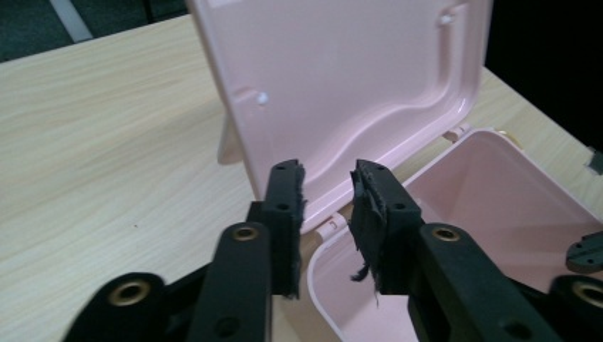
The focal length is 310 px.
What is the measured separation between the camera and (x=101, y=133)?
332 mm

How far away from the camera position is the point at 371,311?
0.290 m

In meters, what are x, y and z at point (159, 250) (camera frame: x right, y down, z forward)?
(-0.131, 0.073, 0.284)

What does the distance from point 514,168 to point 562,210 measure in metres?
0.047

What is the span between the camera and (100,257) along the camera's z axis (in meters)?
0.271

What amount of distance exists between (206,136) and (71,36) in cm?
122.7

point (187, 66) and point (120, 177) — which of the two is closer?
point (120, 177)

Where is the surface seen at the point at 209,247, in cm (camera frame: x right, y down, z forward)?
(-8.8, 7.2, 29.4)

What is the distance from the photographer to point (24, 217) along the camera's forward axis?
0.905ft

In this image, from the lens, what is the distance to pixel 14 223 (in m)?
0.272

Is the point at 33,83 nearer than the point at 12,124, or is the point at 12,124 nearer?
the point at 12,124

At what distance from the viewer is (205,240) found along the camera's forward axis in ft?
0.973

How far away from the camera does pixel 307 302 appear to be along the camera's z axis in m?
0.192

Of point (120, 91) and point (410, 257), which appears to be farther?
point (120, 91)

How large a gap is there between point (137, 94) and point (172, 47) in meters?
0.094

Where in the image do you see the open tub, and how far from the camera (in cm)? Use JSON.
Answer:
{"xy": [491, 207], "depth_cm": 29.9}

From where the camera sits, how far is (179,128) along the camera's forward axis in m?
0.354

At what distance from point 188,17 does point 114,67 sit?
0.138 m
